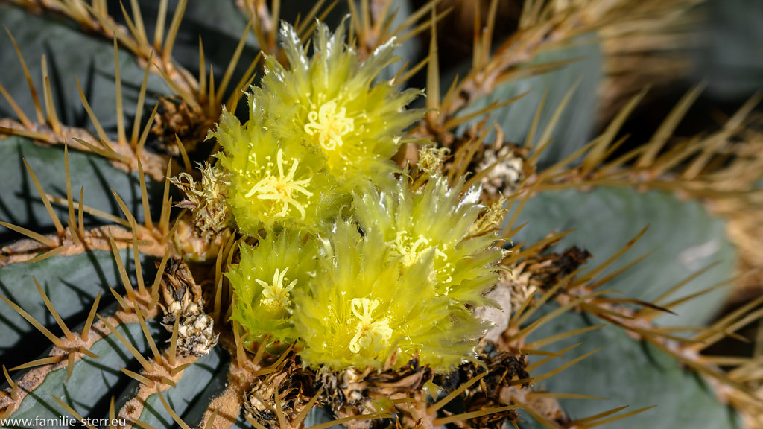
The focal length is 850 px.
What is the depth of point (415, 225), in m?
0.192
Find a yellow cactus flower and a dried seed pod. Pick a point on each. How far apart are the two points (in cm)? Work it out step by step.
Yellow cactus flower: at (377, 307), depth: about 18.2 cm
Dried seed pod: at (186, 310), depth: about 18.6 cm
Offset in the image plane: about 4.2 cm
Depth offset = 18.6 - 18.2 = 0.4 cm
Distance = sqrt(offset in the image plane^2 + depth offset^2) = sqrt(4.2^2 + 0.4^2) = 4.2 cm
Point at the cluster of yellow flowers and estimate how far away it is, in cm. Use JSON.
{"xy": [349, 220], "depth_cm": 18.6}
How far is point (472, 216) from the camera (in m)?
0.193
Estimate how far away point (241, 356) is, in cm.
18.3
